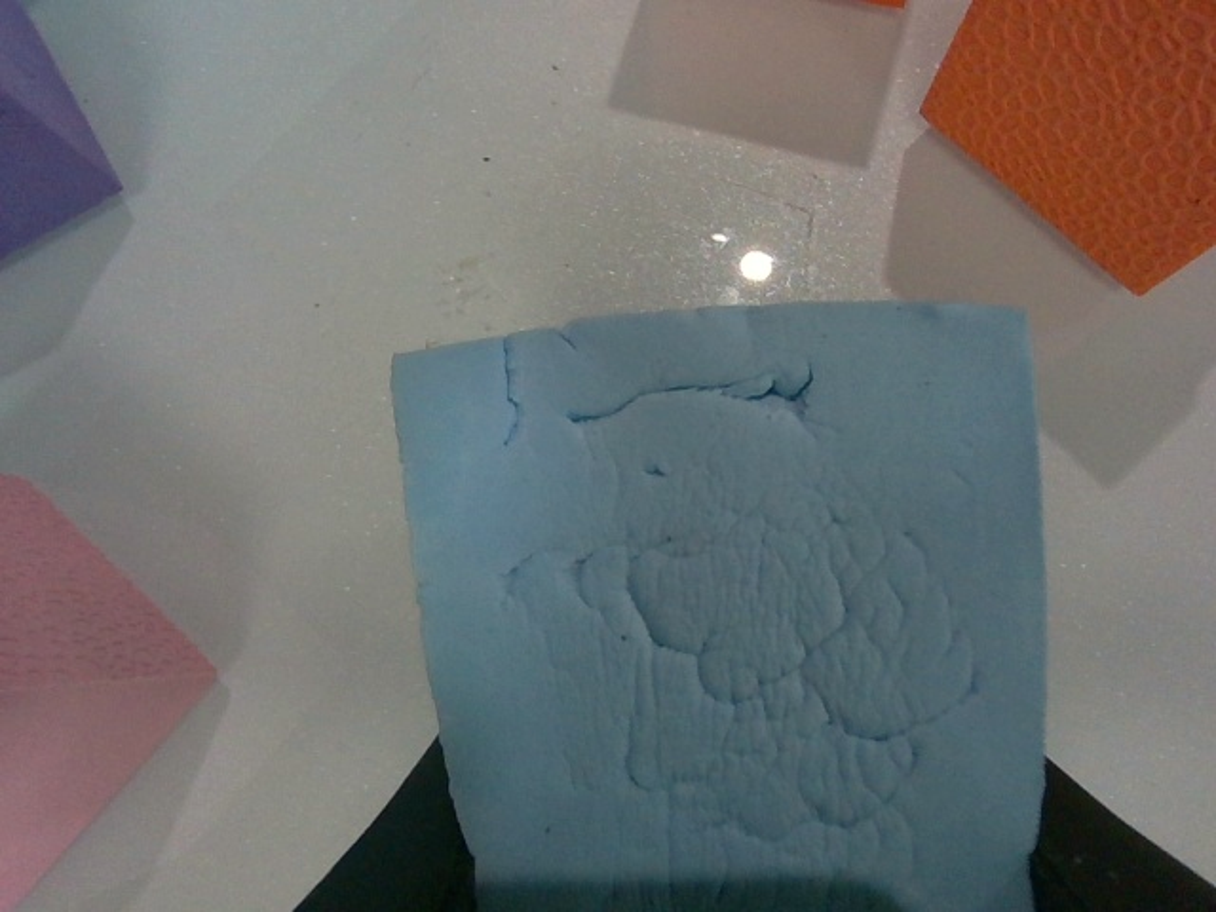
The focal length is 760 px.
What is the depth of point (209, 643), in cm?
15.3
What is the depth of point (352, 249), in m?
0.167
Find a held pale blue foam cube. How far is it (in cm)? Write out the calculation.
Position in the image: (734, 608)
Opposite edges: (422, 623), (1045, 603)
Size in pixels = √((1045 - 422)² + (623 - 603)²) = 623 px
Actual size ≈ 5.5 cm
Depth = focal length · actual size / size in pixels = 760 · 5.5 / 623 = 6.7 cm
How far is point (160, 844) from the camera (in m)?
0.145
